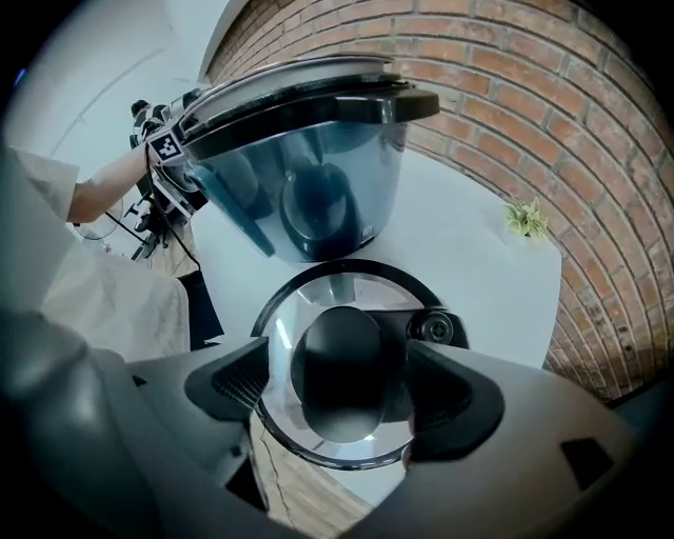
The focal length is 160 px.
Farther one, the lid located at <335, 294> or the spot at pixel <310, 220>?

The lid located at <335, 294>

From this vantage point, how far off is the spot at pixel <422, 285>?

7.3 inches

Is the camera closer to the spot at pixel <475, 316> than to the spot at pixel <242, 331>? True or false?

True

